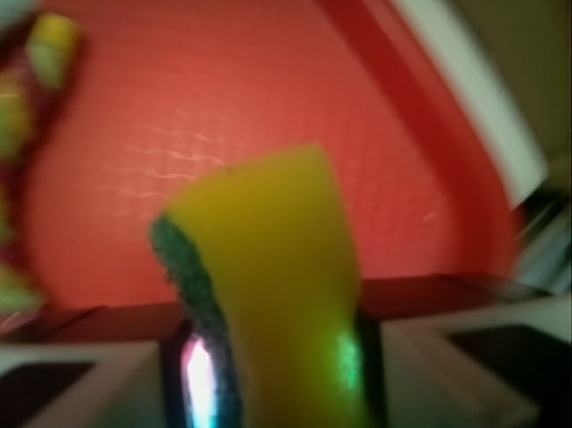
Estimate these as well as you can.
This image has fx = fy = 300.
What's the distance to the surface at (344, 53) from the camera position?
Roughly 5 inches

Depth of the surface at (537, 269) from the viewer?
Roughly 5 inches

Which has the larger depth value, the surface at (108, 82) or the surface at (477, 57)?
The surface at (477, 57)

